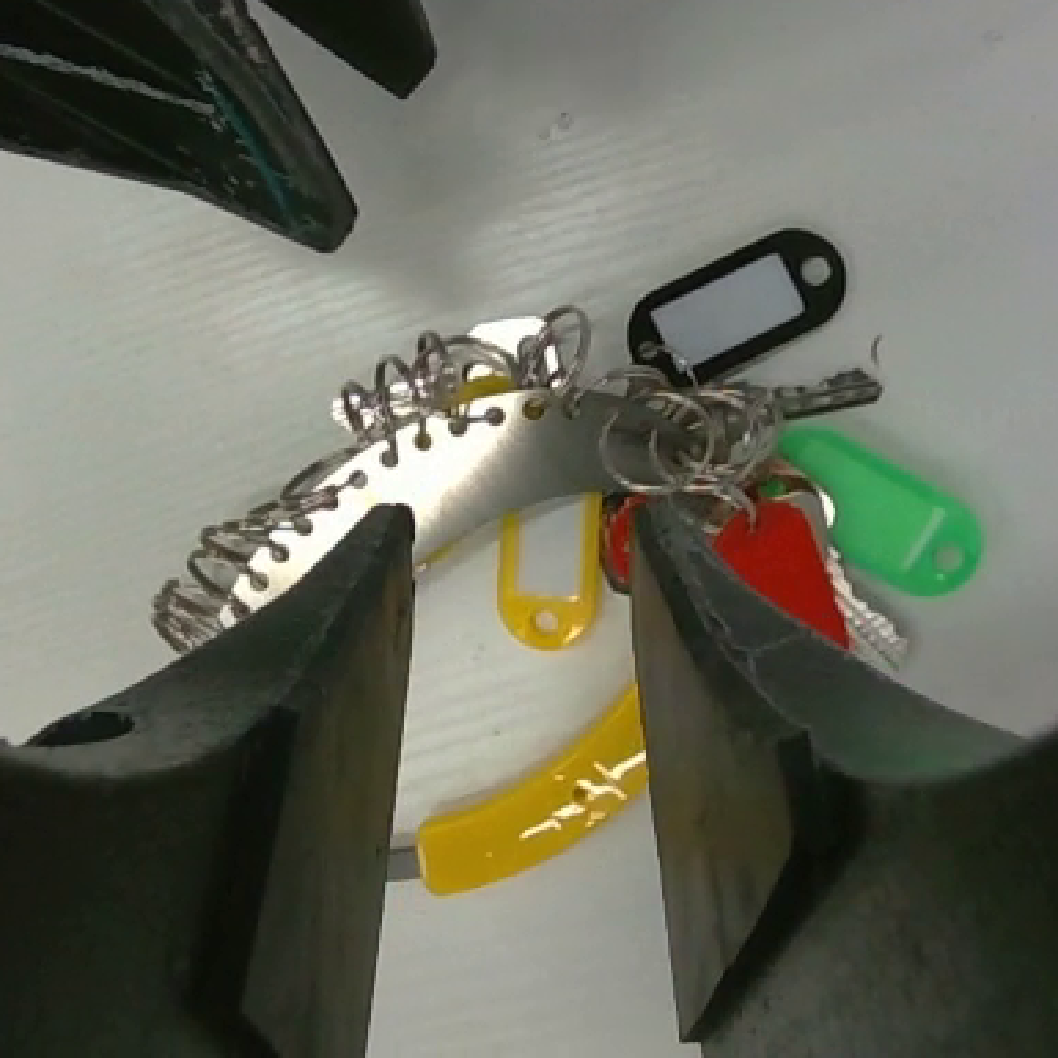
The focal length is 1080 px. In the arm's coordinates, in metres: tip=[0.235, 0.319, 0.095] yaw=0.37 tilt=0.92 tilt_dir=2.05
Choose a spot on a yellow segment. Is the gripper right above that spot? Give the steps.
Yellow segment: at (490, 839)
Going straight down, the gripper lands at: (574, 490)
Offset right in the image ≈ -0.019 m
Offset up in the image ≈ -0.076 m
Image right, in the arm's axes = (cos(yaw), sin(yaw)) = (cos(0.37), sin(0.37)) = (0.932, 0.362)
Image up, in the arm's axes = (-sin(yaw), cos(yaw)) = (-0.362, 0.932)
Move = offset right · image right + offset up · image up = -0.019 · (0.932, 0.362) + (-0.076) · (-0.362, 0.932) = (0.010, -0.078) m
Target = tip + move = (0.235, 0.319) + (0.010, -0.078) = (0.245, 0.241) m
Length of the move = √(0.010² + (-0.078)²) = 0.079 m
Lined up (within 0.02 m)? 0.079 ≥ 0.02, so no
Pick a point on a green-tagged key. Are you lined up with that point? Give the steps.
Green-tagged key: at (905, 534)
Going straight down, the gripper lands at: (574, 490)
Offset right in the image ≈ 0.067 m
Offset up in the image ≈ -0.008 m
Image right, in the arm's axes = (cos(yaw), sin(yaw)) = (cos(0.37), sin(0.37)) = (0.932, 0.362)
Image up, in the arm's axes = (-sin(yaw), cos(yaw)) = (-0.362, 0.932)
Move = offset right · image right + offset up · image up = 0.067 · (0.932, 0.362) + (-0.008) · (-0.362, 0.932) = (0.065, 0.017) m
Target = tip + move = (0.235, 0.319) + (0.065, 0.017) = (0.300, 0.336) m
Length of the move = √(0.065² + 0.017²) = 0.067 m
Lined up (within 0.02 m)? 0.067 ≥ 0.02, so no
